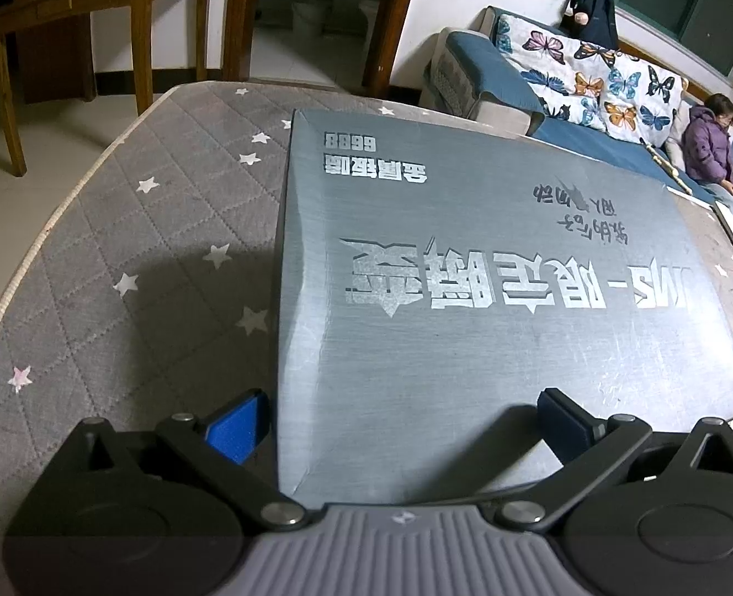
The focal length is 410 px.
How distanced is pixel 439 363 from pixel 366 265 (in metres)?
0.042

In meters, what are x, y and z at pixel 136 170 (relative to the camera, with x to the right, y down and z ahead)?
(-0.230, -0.123, 0.339)

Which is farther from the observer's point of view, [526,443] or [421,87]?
[421,87]

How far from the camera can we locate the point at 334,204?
15.3cm

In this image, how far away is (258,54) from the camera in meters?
2.192

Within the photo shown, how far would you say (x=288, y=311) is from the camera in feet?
0.432

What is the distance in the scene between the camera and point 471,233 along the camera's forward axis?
157 millimetres

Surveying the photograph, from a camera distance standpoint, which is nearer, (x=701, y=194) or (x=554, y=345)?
(x=554, y=345)

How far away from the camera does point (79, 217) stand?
0.289 meters

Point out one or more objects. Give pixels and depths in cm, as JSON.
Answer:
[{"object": "grey box", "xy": [478, 302], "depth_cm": 14.5}, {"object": "quilted bench", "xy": [120, 258], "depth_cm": 27.1}]

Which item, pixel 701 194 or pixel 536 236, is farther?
pixel 701 194

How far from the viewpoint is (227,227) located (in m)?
0.310

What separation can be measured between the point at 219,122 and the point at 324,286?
37.2cm

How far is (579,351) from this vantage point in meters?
0.143

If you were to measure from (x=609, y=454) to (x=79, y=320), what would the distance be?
0.302m

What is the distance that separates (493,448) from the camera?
0.119 meters

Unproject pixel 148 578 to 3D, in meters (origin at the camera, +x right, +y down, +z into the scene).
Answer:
(-0.031, 0.038, 0.040)

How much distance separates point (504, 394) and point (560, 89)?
1.790 metres
